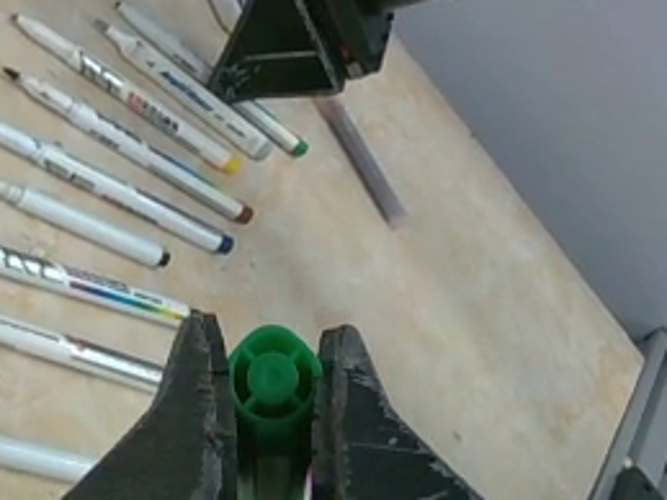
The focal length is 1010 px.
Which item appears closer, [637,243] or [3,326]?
[3,326]

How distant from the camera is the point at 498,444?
552 mm

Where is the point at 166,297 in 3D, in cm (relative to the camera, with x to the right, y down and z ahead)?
(-6.9, 1.9, 40.9)

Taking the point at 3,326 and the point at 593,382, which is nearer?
the point at 3,326

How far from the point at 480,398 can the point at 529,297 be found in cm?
13.6

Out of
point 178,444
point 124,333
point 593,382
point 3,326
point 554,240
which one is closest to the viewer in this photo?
point 178,444

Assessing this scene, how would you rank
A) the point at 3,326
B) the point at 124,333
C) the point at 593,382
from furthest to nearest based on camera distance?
1. the point at 593,382
2. the point at 124,333
3. the point at 3,326

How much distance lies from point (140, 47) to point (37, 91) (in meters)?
0.081

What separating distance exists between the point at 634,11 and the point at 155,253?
0.483 meters

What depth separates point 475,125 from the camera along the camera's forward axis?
32.70 inches

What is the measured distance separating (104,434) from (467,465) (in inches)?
8.76

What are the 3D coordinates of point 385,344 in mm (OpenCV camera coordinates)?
(26, 49, 527)

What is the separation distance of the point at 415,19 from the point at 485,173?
0.161 meters

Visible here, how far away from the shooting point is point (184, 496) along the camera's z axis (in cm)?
8.4

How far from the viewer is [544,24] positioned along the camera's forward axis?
30.91 inches

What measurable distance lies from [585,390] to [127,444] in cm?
59.9

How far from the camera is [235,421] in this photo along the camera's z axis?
103 millimetres

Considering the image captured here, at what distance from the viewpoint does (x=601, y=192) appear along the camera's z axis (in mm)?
808

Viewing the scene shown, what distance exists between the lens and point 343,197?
579mm

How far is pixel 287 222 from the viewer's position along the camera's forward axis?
1.713 ft

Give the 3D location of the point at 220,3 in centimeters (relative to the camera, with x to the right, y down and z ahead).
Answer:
(-6.8, -14.6, 59.1)

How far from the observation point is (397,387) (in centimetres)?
51.3

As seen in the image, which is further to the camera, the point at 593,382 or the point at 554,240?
the point at 554,240
